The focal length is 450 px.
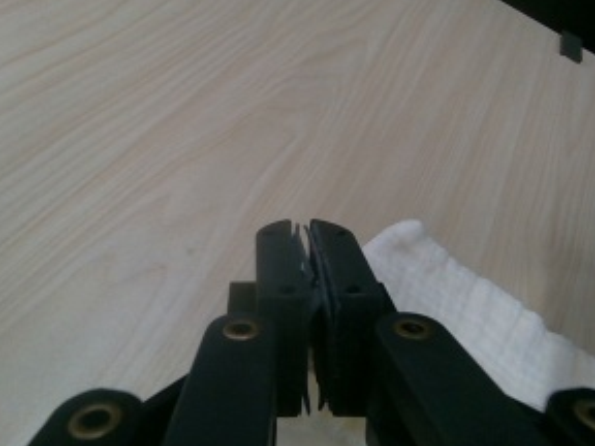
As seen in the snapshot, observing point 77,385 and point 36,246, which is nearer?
point 77,385

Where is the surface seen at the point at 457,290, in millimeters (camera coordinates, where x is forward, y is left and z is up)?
(233, -80, -34)

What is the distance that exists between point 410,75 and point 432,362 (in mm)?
302

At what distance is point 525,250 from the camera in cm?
27.0

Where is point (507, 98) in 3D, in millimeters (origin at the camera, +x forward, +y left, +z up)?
(358, -159, 96)

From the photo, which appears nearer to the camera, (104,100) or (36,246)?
(36,246)

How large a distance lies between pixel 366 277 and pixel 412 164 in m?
0.208

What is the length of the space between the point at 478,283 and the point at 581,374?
0.065 metres

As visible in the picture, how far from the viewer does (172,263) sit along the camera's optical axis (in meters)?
0.192

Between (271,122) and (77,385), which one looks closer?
(77,385)

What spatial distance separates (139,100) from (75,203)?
7.4 cm

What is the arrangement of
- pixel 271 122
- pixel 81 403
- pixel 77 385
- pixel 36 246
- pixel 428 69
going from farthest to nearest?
pixel 428 69, pixel 271 122, pixel 36 246, pixel 77 385, pixel 81 403

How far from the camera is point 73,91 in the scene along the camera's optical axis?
0.224m

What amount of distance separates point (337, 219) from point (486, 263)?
0.287ft

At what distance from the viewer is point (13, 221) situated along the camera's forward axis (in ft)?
0.581

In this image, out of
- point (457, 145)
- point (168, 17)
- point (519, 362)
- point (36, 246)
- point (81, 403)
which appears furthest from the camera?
point (457, 145)

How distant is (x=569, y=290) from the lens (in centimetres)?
26.5

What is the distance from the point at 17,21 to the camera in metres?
0.238

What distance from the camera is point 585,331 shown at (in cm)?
25.1

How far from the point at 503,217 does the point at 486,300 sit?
6.8cm

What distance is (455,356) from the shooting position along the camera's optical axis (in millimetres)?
67

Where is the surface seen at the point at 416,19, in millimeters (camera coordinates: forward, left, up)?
(381, -97, 168)

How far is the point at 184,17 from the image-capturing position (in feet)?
0.939
